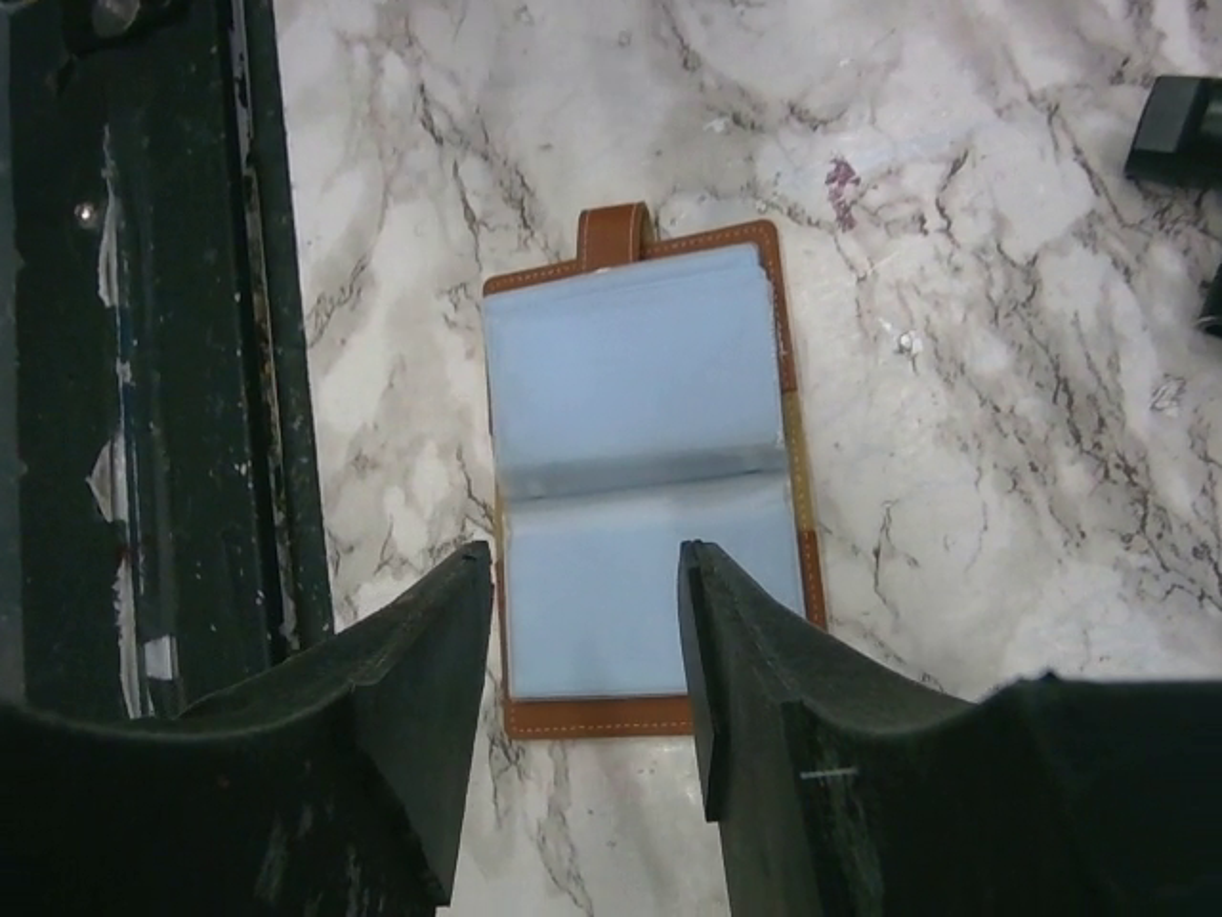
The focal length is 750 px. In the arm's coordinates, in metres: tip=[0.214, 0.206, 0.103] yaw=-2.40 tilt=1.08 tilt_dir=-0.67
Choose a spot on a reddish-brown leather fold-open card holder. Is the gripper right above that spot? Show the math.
Reddish-brown leather fold-open card holder: pixel (638, 440)
Going straight down, the gripper lands at: (680, 576)
Offset right in the image ≈ -0.009 m
Offset up in the image ≈ 0.042 m
Image right, in the arm's axes = (cos(yaw), sin(yaw)) = (cos(-2.40), sin(-2.40)) = (-0.737, -0.675)
Image up, in the arm's axes = (-sin(yaw), cos(yaw)) = (0.675, -0.737)
Move = offset right × image right + offset up × image up = -0.009 × (-0.737, -0.675) + 0.042 × (0.675, -0.737) = (0.035, -0.025) m
New position = tip + move = (0.214, 0.206) + (0.035, -0.025) = (0.249, 0.181) m
Length of the move = √(0.035² + (-0.025)²) = 0.043 m
Lined up (within 0.02 m)? 0.043 ≥ 0.02, so no
